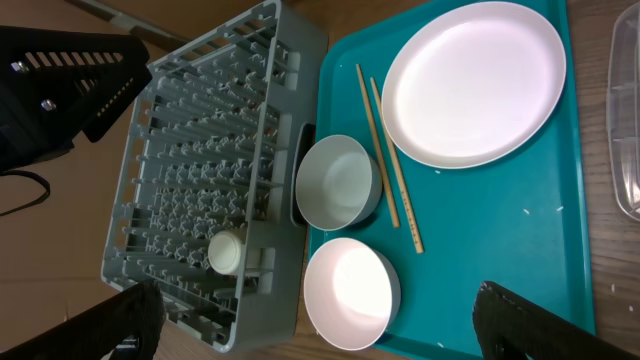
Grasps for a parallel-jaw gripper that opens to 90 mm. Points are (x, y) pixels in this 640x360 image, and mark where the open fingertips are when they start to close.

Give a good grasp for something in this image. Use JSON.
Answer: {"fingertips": [[360, 196], [398, 199]]}

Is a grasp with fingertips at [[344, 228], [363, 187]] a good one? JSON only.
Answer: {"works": false, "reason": "finger_hits_object"}

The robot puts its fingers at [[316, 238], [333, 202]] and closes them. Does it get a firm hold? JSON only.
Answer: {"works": true}

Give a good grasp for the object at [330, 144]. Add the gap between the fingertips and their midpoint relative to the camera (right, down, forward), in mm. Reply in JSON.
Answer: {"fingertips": [[314, 237], [332, 199]], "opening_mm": 59, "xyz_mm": [9, 54, 439]}

